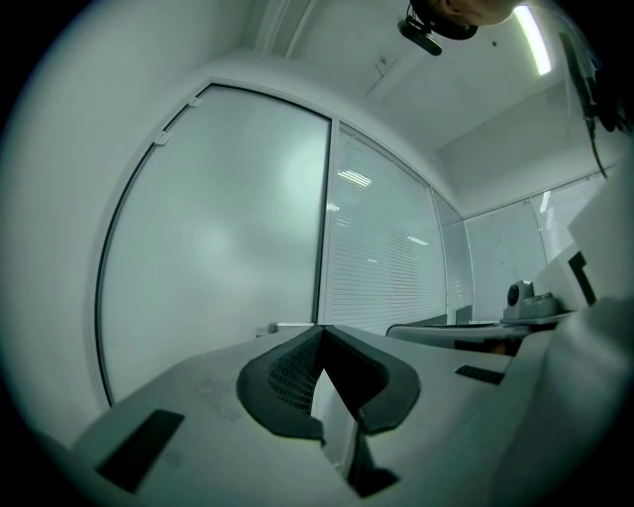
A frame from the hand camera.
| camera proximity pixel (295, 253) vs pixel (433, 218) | pixel (295, 253) |
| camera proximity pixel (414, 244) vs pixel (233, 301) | pixel (233, 301) |
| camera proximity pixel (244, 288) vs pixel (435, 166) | pixel (244, 288) |
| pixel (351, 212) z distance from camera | 0.77 m |
